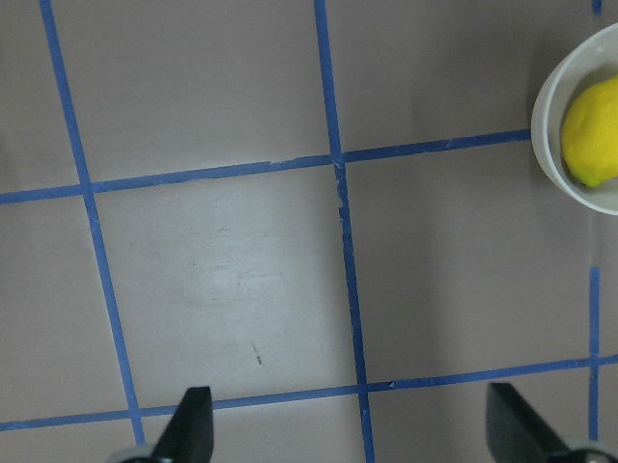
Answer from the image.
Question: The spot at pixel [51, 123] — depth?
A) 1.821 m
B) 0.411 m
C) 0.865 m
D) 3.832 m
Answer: B

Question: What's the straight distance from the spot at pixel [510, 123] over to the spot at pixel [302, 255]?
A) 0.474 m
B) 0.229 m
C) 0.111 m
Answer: B

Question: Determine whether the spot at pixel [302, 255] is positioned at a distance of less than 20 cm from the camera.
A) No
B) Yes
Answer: A

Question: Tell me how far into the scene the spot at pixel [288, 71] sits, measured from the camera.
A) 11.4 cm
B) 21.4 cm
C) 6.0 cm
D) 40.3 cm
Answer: D

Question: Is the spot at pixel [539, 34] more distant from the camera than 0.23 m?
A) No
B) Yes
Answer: B

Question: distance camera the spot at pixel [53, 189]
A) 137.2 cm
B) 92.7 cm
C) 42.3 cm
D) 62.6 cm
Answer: C

